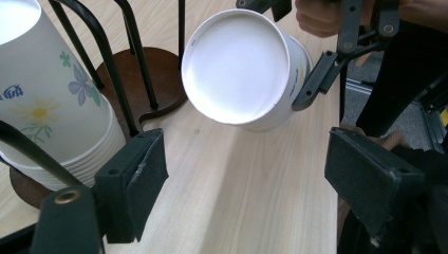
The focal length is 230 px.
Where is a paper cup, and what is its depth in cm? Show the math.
Pixel: (246, 62)
Opposite edges: (221, 121), (264, 17)
Span in the image = √((264 − 221)² + (121 − 17)²) = 113 px
Physical span ≈ 5.1 cm
Distance = focal length × physical span / span in the image = 230 × 5.1 / 113 = 10.4 cm
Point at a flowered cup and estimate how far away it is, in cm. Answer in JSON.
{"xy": [55, 106], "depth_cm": 12.1}
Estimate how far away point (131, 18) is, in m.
0.156
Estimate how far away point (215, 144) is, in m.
0.233
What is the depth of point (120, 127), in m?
0.219
